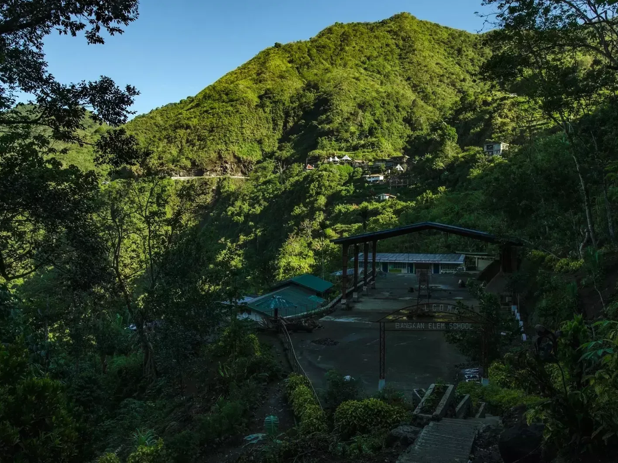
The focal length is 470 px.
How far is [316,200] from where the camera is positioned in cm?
6293

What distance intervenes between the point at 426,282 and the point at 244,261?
30715 mm

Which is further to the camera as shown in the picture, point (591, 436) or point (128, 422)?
point (128, 422)

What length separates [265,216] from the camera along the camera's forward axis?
7083 centimetres

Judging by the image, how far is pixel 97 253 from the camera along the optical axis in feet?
24.1

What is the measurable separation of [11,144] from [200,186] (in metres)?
14.0

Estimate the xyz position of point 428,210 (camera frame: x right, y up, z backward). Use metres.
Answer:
(11.28, 1.94, -44.10)

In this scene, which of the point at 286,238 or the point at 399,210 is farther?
the point at 286,238

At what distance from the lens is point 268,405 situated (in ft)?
34.5

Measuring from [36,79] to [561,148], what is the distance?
59.8ft

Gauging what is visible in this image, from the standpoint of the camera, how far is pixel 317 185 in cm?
6593

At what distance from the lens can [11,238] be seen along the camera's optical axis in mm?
8419

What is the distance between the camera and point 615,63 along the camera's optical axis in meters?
8.29

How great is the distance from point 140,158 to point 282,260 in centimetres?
3737

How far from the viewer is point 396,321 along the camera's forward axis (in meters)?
9.36

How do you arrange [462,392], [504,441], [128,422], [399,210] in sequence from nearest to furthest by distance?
1. [504,441]
2. [462,392]
3. [128,422]
4. [399,210]

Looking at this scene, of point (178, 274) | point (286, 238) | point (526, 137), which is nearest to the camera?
point (178, 274)

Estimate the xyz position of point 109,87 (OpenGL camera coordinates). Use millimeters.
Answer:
(-2960, 2142, -7013)

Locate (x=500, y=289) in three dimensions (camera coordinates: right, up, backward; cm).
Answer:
(764, -232, -1852)

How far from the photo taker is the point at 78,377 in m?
13.9

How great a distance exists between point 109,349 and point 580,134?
21438 mm

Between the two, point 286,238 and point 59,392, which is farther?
point 286,238

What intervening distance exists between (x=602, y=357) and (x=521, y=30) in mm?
11368
